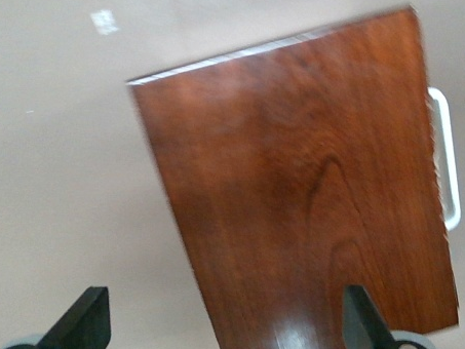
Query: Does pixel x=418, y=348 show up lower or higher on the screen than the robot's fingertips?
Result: In the shot, pixel x=418, y=348 appears lower than the robot's fingertips.
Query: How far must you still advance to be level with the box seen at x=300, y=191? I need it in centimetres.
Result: The box seen at x=300, y=191 is 21.4 cm ahead.
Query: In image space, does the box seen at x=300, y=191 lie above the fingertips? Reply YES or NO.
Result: YES.
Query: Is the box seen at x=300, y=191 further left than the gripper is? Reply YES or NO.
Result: NO
